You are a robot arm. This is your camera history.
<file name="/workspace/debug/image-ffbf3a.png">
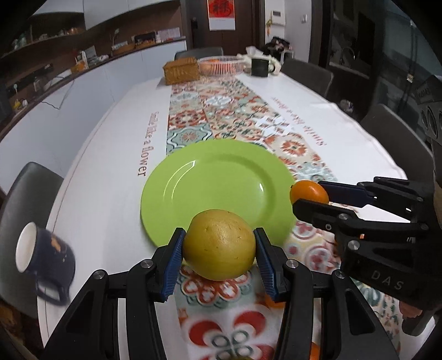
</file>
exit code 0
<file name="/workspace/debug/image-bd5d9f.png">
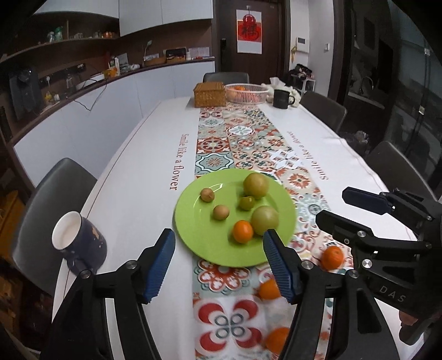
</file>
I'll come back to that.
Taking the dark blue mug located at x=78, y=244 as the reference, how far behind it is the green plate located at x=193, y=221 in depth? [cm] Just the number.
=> 10.8
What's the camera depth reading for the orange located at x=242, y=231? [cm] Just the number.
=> 24.9
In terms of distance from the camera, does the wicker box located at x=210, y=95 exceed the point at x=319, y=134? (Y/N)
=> Y.
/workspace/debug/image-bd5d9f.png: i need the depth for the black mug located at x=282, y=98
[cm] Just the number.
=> 73.1
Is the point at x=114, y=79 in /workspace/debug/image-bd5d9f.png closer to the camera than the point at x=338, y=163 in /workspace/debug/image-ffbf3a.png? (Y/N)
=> N.
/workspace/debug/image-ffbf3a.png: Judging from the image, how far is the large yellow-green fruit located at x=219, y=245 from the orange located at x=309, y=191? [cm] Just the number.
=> 8.8
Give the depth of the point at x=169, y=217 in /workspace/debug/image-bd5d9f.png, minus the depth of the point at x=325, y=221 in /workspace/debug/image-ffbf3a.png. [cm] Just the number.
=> 21.3
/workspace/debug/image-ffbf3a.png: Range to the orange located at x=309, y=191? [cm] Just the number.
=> 12.7
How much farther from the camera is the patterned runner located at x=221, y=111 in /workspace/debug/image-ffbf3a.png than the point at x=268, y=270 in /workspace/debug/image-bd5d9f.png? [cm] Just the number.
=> 18.5
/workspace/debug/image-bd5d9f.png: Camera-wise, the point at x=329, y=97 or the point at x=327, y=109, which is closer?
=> point at x=327, y=109
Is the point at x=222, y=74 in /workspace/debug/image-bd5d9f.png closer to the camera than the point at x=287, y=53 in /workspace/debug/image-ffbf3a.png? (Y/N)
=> Y.
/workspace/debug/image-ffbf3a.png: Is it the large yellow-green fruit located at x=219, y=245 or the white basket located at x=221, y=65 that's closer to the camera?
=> large yellow-green fruit
